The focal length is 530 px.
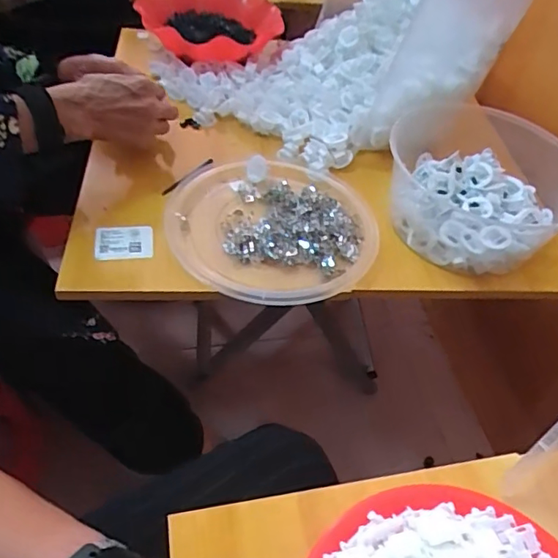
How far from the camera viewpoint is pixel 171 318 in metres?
1.334

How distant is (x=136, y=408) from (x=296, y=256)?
355mm

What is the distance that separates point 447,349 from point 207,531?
2.913ft

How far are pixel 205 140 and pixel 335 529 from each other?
566mm

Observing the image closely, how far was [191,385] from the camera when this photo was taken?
1.039 meters

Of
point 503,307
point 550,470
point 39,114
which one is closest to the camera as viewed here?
point 550,470

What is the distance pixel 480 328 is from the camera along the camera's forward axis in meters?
1.125

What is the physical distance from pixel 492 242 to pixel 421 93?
234 mm

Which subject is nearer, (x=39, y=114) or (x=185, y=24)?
(x=39, y=114)

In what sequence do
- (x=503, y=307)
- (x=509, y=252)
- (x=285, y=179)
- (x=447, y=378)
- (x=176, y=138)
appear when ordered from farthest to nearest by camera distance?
(x=447, y=378), (x=503, y=307), (x=176, y=138), (x=285, y=179), (x=509, y=252)

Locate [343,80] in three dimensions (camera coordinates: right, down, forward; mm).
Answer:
(99, -302, 805)

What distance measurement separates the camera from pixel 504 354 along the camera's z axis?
3.687 ft

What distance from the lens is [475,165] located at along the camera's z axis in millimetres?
649

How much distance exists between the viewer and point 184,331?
1.348 meters

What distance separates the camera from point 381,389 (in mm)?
1244

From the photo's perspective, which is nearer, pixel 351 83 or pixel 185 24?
pixel 351 83

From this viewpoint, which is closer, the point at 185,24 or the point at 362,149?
the point at 362,149

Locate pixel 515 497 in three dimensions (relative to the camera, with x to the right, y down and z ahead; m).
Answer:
(0.192, 0.177, 0.418)

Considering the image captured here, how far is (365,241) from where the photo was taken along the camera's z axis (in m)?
0.613

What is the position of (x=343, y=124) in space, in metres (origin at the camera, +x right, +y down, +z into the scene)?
(0.092, -0.220, 0.750)

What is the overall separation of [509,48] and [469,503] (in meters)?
0.814

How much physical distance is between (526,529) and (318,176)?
47.3 cm

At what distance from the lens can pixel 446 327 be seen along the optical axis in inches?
45.48
